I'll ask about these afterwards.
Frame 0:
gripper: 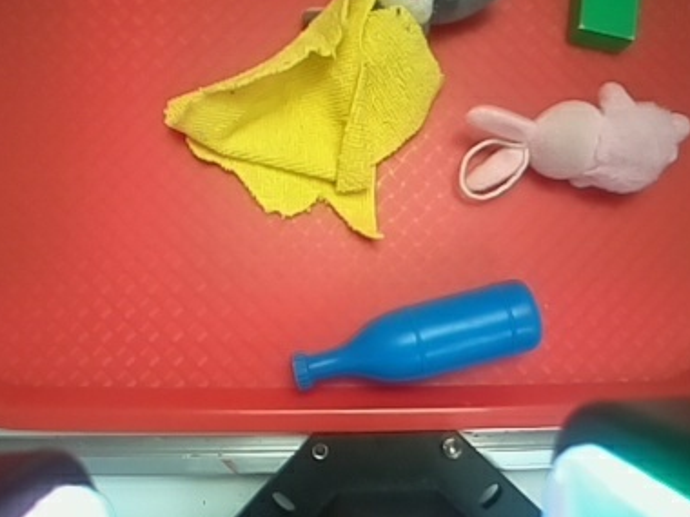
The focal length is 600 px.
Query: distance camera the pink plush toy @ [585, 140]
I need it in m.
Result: 0.258
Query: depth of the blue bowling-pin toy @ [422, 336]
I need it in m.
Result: 0.253
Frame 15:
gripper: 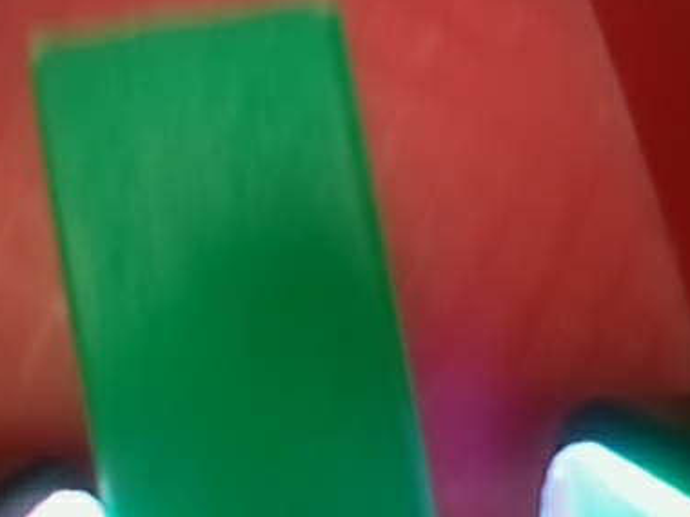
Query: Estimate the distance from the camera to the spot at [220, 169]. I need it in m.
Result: 0.063
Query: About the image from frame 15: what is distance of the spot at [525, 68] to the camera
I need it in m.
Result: 0.086
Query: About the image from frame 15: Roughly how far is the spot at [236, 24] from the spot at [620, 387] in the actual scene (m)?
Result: 0.070
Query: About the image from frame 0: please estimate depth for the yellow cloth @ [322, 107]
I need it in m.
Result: 0.275
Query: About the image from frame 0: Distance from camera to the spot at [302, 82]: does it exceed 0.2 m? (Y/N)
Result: Y
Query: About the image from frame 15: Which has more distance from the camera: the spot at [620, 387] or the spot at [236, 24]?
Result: spot at [620, 387]
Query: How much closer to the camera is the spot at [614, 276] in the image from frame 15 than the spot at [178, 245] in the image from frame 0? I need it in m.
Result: 0.194
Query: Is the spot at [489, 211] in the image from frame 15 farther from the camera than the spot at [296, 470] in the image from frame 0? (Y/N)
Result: N
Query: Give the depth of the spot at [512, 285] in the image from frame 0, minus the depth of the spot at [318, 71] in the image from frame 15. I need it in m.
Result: 0.195
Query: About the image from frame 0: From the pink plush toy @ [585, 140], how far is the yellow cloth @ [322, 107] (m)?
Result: 0.116
